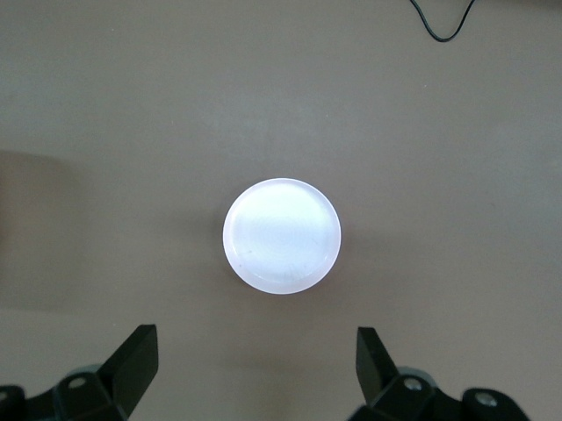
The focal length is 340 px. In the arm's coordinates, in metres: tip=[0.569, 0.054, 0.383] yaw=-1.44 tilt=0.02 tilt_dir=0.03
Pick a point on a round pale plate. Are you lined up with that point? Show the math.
Round pale plate: pixel (282, 232)
Going straight down, the gripper lands at: (273, 226)
Error right in the image: about 0.013 m
Error up in the image: about -0.010 m
Image right, in the arm's axes = (cos(yaw), sin(yaw)) = (cos(-1.44), sin(-1.44)) = (0.130, -0.991)
Image up, in the arm's axes = (-sin(yaw), cos(yaw)) = (0.991, 0.130)
Move = error right * image right + error up * image up = 0.013 * (0.130, -0.991) + (-0.010) * (0.991, 0.130) = (-0.008, -0.014) m
Goal = tip + move = (0.569, 0.054) + (-0.008, -0.014) = (0.561, 0.040) m
Distance to move = sqrt((-0.008)^2 + (-0.014)^2) = 0.016 m
Lined up (within 0.02 m)? 0.016 < 0.02, so yes
